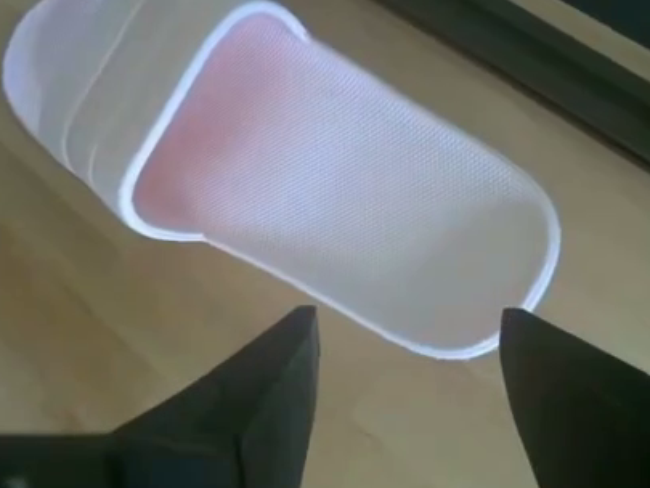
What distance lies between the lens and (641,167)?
0.579 feet

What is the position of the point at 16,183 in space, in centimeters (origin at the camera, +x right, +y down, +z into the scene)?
(-15.5, -3.0, 27.3)

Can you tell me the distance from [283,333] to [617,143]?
14.4 cm

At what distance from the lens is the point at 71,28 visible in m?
0.21

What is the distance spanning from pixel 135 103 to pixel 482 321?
140 millimetres

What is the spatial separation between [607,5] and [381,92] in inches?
3.75

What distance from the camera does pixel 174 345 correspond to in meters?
0.24

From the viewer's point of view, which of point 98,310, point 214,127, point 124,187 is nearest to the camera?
point 124,187

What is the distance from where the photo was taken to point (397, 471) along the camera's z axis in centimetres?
19.8

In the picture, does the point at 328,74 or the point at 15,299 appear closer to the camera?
the point at 328,74

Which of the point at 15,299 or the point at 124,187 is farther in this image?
the point at 15,299

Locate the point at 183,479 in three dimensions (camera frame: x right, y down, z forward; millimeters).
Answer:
(-13, 21, 47)

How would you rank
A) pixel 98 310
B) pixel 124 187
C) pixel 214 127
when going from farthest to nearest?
pixel 98 310 > pixel 214 127 > pixel 124 187

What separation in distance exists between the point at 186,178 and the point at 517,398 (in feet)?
0.52

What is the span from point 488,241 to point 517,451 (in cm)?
7.8

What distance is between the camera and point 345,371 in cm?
21.0

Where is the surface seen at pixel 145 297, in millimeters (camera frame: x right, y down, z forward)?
(-82, 25, 245)

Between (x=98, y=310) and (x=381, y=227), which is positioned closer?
(x=381, y=227)

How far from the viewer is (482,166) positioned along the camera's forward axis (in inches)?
7.06

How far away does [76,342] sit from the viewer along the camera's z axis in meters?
0.26

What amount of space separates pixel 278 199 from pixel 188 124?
0.05 metres

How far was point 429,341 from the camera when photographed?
0.19m

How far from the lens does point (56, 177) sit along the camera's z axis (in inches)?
10.44
